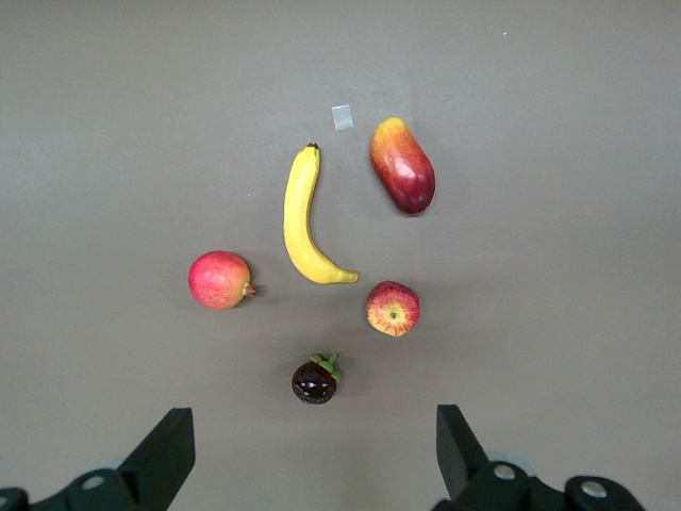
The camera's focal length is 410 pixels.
Express the location of the banana relative to the camera as a 3D vector in mm, with the axes being x right, y down, z forward. -> (-45, 0, 537)
Can you work out the 3D position of the apple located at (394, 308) relative to the camera? Please use x right, y down, z forward and give the numbers in mm. -> (63, 60, 515)
